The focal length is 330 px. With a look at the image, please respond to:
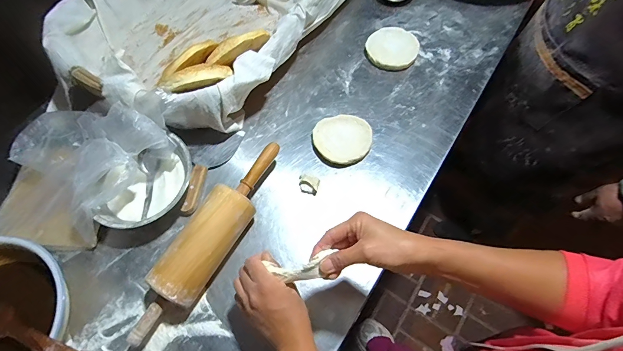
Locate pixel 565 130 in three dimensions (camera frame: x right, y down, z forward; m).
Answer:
(0.541, -0.094, 0.743)

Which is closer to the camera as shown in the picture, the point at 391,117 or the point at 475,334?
the point at 391,117

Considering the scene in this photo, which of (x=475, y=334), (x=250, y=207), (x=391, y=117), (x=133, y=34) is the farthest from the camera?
(x=475, y=334)

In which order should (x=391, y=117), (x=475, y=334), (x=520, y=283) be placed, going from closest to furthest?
(x=520, y=283), (x=391, y=117), (x=475, y=334)

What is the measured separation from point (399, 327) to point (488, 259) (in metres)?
0.990

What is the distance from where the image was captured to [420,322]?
1230 millimetres

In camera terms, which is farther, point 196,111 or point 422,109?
point 422,109

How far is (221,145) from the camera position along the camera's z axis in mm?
632

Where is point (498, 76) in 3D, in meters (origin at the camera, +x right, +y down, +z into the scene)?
(0.430, -0.227, 0.797)

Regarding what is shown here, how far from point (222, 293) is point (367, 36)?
60.8 centimetres

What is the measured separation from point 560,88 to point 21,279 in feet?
3.444

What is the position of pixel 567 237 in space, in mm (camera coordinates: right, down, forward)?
(748, 184, 1008)

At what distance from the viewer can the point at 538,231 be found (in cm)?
106.6

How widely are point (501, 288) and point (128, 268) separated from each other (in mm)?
547

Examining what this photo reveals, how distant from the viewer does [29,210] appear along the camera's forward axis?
0.559m

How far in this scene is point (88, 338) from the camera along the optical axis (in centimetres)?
49.0

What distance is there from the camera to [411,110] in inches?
26.16

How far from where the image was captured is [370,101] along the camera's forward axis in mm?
675

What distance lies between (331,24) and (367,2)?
11.2 centimetres

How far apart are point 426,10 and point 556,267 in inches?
24.25

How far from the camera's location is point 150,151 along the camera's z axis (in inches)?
22.81

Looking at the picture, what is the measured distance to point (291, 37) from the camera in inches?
25.47

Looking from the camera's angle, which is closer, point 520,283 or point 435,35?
point 520,283
